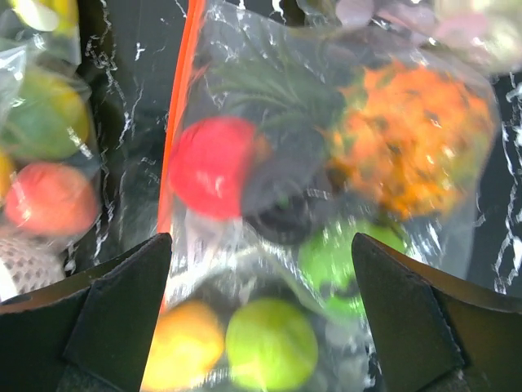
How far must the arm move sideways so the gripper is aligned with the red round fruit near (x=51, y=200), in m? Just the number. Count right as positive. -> -0.165
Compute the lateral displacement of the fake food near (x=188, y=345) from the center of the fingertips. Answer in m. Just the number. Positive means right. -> -0.058
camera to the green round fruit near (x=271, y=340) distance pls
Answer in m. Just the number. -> 0.231
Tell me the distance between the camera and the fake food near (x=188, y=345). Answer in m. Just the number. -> 0.251
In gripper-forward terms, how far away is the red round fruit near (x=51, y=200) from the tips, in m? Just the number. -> 0.079
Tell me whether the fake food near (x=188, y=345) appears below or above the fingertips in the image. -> below
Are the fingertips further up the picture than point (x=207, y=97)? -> no
